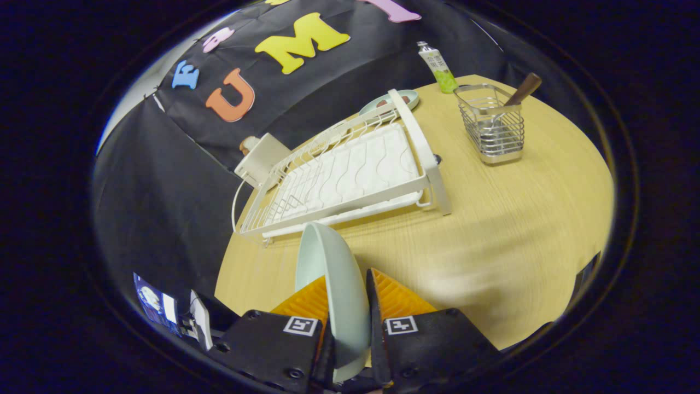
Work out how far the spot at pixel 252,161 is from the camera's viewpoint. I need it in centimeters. 50.3 centimeters.
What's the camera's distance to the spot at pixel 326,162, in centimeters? 43.4 centimeters.
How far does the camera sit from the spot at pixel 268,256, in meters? 0.351 meters.
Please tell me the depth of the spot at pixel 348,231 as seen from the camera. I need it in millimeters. 265 millimeters.
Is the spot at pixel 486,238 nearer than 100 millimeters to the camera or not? No.
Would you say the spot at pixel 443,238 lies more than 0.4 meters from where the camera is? No.
